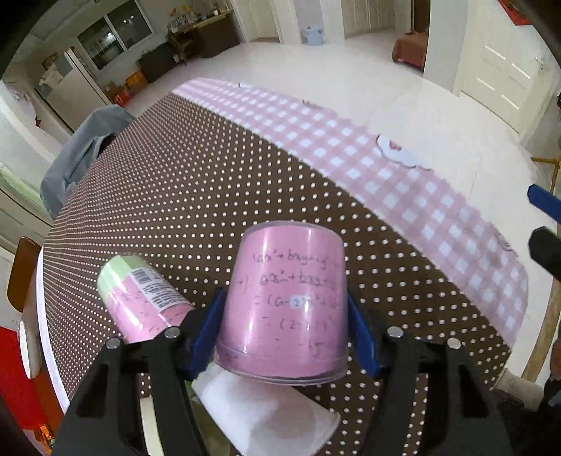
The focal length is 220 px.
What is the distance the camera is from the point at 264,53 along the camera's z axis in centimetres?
208.4

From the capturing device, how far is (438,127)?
1116 mm

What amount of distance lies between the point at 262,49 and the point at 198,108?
297.9cm

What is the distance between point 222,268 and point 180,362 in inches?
5.48

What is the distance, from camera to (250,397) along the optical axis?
0.336 feet

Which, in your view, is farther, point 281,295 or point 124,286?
point 124,286

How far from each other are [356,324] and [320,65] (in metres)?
2.414

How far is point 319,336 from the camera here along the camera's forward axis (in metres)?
0.080

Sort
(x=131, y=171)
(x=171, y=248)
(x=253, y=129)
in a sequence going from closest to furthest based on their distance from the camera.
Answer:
(x=171, y=248)
(x=253, y=129)
(x=131, y=171)

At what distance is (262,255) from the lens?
9.1cm

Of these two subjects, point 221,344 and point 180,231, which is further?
point 180,231

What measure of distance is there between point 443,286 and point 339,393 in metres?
0.125

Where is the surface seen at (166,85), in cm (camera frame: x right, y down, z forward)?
(-179.1, -232.7, 237.4)

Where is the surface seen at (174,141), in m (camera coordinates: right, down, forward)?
(-0.184, -0.160, 0.308)

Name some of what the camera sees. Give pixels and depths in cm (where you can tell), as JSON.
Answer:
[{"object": "pink cup", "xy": [292, 298], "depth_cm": 8.2}, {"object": "grey-covered chair", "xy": [81, 150]}, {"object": "brown polka-dot cloth", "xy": [196, 196], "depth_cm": 24.1}]

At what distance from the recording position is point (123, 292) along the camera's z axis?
0.451ft

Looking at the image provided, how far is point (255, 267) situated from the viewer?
0.297ft

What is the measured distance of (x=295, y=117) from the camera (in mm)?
266
